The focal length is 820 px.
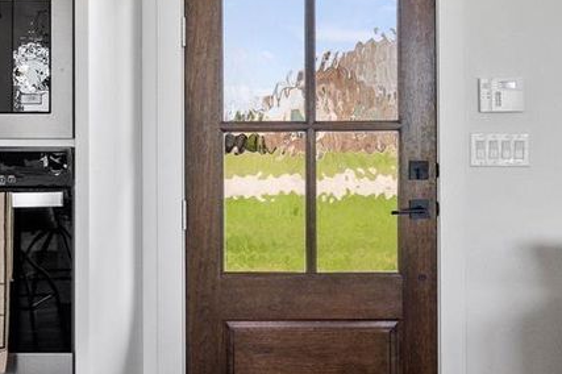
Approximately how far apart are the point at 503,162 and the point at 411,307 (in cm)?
59

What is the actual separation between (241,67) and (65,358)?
46.0 inches

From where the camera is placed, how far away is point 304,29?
286 centimetres

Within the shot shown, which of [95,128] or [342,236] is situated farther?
[342,236]

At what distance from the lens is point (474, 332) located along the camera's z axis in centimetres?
288

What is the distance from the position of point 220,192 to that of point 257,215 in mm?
151

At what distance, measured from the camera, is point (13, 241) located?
2.19 m

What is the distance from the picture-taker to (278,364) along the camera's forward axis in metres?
2.93

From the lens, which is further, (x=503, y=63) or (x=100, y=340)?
(x=503, y=63)

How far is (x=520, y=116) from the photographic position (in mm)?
2807

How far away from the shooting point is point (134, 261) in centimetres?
281

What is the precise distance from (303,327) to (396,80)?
3.02 feet

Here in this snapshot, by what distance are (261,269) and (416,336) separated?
1.93 ft

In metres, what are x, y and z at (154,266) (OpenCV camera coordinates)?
(-0.44, 0.27, 2.90)

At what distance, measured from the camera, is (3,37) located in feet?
7.17

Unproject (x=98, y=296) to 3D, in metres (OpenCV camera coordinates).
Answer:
(-0.51, 0.30, 2.32)

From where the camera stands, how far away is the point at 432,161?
9.38ft

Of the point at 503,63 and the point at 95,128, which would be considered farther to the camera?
the point at 503,63

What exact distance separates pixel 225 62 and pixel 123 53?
0.42m

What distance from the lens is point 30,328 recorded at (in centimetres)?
224

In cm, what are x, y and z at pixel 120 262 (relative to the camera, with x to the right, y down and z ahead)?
(-50, 23, 260)
